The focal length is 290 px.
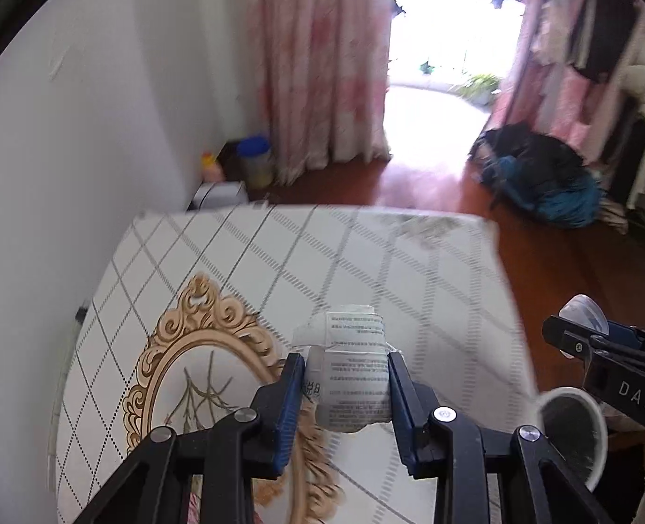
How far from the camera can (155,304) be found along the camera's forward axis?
0.311m

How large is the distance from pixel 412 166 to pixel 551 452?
135.5 centimetres

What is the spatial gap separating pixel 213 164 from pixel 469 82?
2.293 meters

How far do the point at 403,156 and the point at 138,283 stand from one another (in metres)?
1.284

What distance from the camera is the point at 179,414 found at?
23.2 cm

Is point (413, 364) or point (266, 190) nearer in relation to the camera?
point (413, 364)

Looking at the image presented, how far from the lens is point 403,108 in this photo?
5.698 ft

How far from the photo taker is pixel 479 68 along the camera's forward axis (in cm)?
195.3

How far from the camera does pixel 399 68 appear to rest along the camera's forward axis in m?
2.108

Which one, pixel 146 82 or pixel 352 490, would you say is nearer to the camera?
pixel 352 490

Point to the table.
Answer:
(434, 286)

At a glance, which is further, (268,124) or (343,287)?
(268,124)

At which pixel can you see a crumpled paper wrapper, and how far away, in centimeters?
(350, 370), 9.8 centimeters

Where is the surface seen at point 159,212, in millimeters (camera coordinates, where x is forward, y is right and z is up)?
(798, -516, 165)

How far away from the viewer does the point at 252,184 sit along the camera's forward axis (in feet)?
3.747

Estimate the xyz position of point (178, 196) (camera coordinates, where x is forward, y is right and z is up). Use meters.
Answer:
(0.912, -0.509, 0.239)

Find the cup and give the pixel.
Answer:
[584,314]

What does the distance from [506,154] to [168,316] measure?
1.319 m

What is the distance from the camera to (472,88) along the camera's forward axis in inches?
75.32

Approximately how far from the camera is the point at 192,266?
1.131ft
